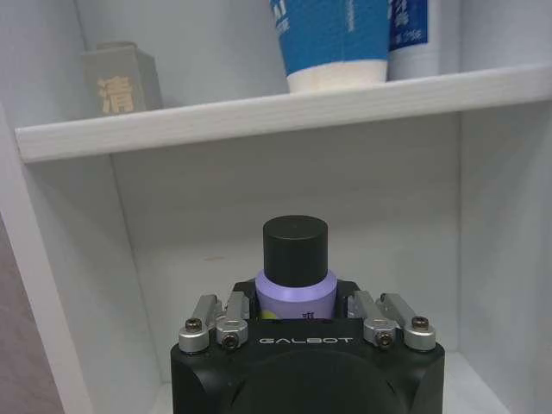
[request] Does the point at (x=453, y=234) lie beyond 100 millimeters of the camera?
[reply] Yes.
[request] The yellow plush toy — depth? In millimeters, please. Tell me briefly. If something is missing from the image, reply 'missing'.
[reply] missing
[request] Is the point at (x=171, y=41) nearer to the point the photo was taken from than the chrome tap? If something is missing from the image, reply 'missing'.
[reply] missing
[request] The point at (x=398, y=59) and the grey box at pixel (x=120, y=78): distance? In millimeters, please. Use a full sentence. If something is missing from the image, reply 'missing'.
[reply] The segment joining the point at (x=398, y=59) and the grey box at pixel (x=120, y=78) has a length of 165 millimeters.
